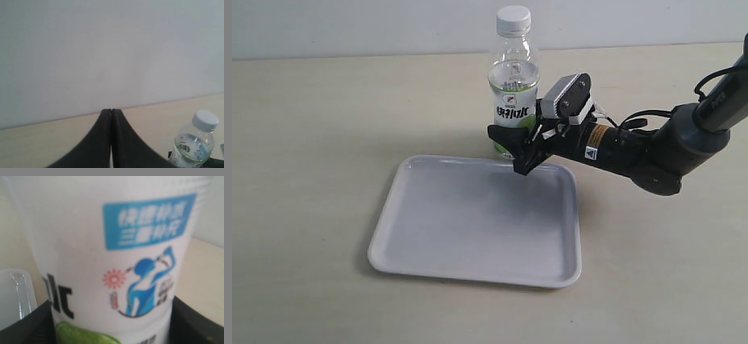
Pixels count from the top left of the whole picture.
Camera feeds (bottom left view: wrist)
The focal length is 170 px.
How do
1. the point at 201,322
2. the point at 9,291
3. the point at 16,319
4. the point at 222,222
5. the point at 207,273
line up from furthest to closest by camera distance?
1. the point at 222,222
2. the point at 207,273
3. the point at 9,291
4. the point at 16,319
5. the point at 201,322

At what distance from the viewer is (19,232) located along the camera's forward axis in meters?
0.343

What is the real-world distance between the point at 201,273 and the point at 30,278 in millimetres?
227

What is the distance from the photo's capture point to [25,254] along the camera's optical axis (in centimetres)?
27.2

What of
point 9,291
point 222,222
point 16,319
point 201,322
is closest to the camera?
point 201,322

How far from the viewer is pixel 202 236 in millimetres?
341

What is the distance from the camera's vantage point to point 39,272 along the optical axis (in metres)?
0.231

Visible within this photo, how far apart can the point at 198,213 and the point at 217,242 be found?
0.207 feet

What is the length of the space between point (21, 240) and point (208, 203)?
341 mm

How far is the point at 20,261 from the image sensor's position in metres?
0.254

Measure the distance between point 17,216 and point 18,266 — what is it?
24.0cm

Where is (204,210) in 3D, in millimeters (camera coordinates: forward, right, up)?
(319, 170, 78)

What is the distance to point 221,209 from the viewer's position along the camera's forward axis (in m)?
0.295

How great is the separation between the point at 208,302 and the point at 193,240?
177mm

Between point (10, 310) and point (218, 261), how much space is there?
11.40 inches

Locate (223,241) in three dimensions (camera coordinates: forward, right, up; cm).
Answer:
(31.1, 20.0, 2.1)

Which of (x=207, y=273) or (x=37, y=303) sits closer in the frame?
(x=37, y=303)

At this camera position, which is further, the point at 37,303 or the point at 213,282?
the point at 213,282

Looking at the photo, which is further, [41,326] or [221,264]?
[221,264]

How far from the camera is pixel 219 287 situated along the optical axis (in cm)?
21.7

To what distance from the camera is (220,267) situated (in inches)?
10.17

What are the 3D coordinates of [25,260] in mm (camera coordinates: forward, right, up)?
(257, -127, -10)

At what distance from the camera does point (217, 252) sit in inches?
11.78
